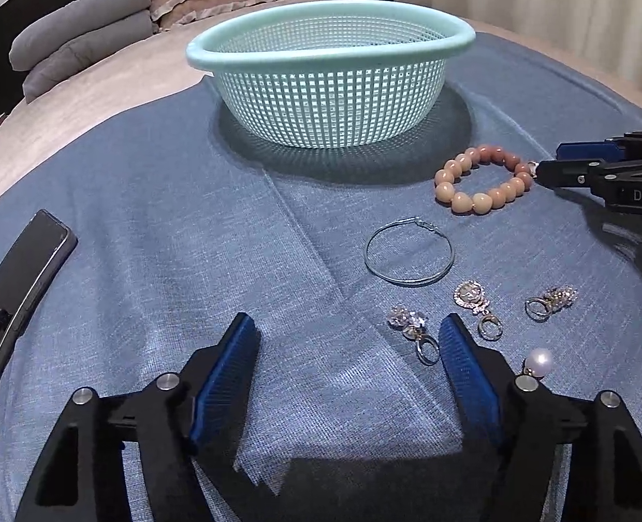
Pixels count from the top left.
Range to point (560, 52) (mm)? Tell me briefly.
About 419 millimetres.

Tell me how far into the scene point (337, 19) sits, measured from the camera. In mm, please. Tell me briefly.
Somewhere near 244 millimetres.

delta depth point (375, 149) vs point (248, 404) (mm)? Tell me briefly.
By about 90 millimetres.

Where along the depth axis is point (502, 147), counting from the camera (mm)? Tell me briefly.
I'd say 189 millimetres.

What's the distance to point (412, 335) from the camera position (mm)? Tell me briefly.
Somewhere near 118 millimetres.

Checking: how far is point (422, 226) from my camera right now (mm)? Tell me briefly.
156 millimetres.

